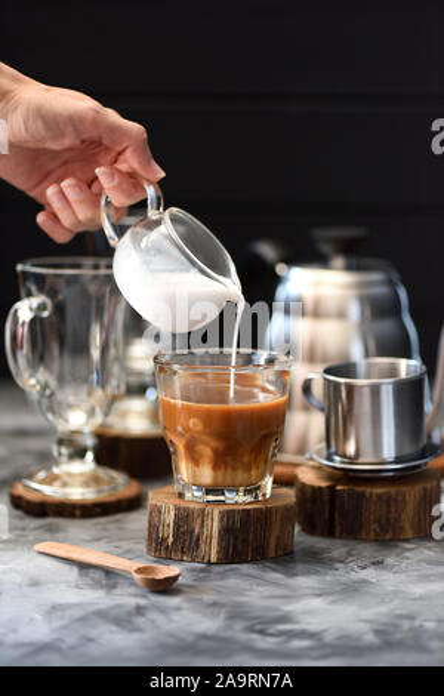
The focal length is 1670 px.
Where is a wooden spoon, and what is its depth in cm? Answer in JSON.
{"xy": [114, 563], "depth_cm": 94.8}
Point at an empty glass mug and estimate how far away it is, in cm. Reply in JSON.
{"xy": [70, 363], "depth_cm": 109.7}
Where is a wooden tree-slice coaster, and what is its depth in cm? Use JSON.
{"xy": [219, 527], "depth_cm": 96.8}
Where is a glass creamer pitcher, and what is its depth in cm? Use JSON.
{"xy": [170, 267], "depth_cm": 96.1}
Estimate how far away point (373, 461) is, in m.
1.02
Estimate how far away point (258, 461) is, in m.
0.99
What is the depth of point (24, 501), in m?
1.08
